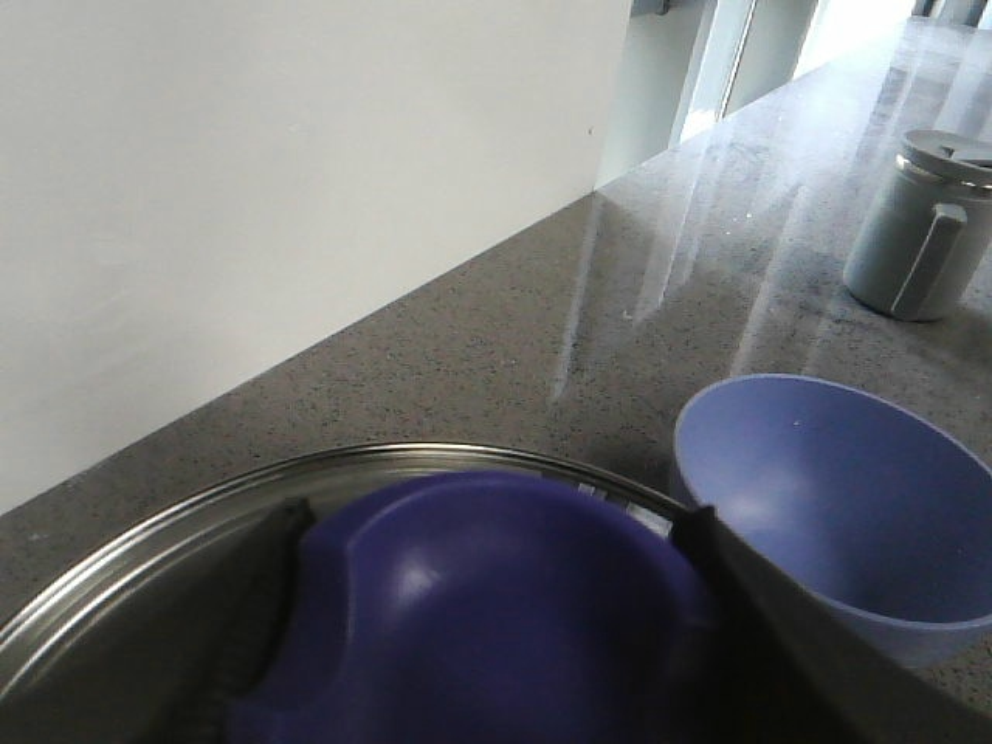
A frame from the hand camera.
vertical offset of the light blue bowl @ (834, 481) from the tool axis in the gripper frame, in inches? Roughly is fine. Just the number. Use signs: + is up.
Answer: -5
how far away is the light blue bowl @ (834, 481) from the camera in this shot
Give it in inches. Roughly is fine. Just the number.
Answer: 15
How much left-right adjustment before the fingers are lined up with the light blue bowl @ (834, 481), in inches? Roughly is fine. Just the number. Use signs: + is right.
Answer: +7
